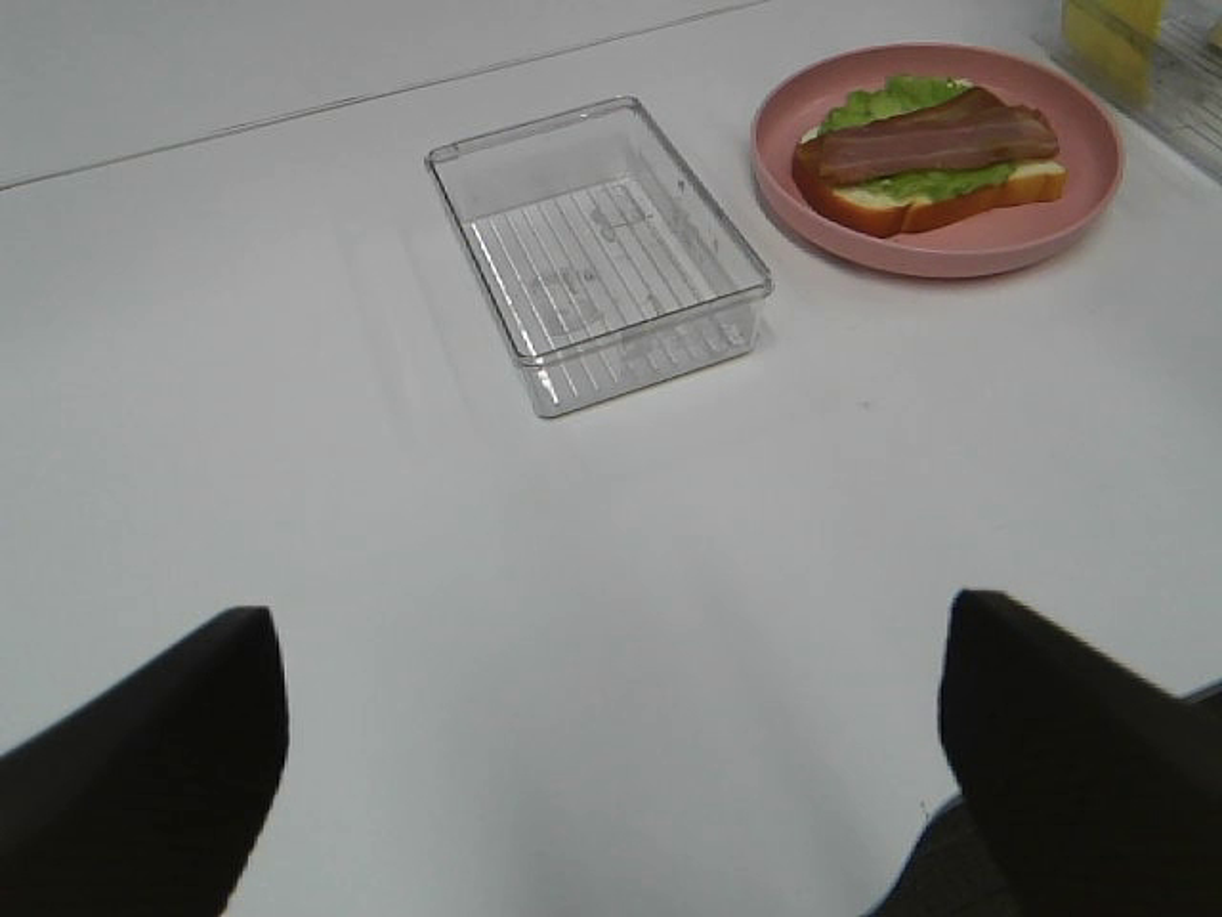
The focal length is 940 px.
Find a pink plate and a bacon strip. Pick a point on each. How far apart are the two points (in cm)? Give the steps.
Pink plate: at (1016, 237), depth ≈ 53.1 cm
Bacon strip: at (978, 132), depth ≈ 54.7 cm
Offset across the image ≈ 6.5 cm
Depth offset = 54.7 − 53.1 = 1.6 cm
Total distance = √(offset across the image² + depth offset²) = √(6.5² + 1.6²) = 6.7 cm
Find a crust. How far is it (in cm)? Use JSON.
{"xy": [1028, 186], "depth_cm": 53.9}
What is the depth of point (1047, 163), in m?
0.542
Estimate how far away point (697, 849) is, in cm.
33.6
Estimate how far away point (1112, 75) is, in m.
0.615
